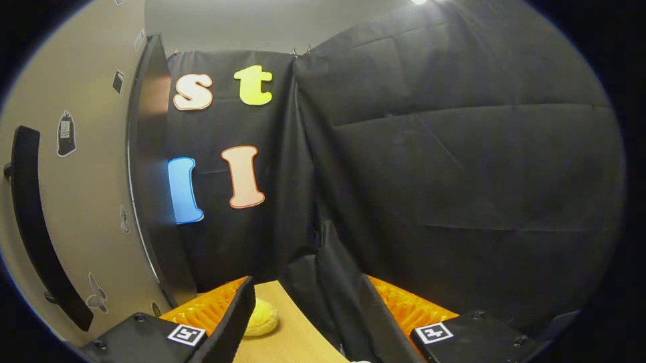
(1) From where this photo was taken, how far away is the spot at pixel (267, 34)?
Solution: 93.9 centimetres
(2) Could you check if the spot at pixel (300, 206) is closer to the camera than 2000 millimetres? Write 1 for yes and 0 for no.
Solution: 1
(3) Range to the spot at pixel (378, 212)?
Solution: 68.9 centimetres
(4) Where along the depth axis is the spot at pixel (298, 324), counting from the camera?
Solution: 49.5 centimetres
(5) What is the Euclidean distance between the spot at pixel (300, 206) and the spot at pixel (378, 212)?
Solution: 36.2 centimetres
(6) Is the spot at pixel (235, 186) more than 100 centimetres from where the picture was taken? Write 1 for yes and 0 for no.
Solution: 0
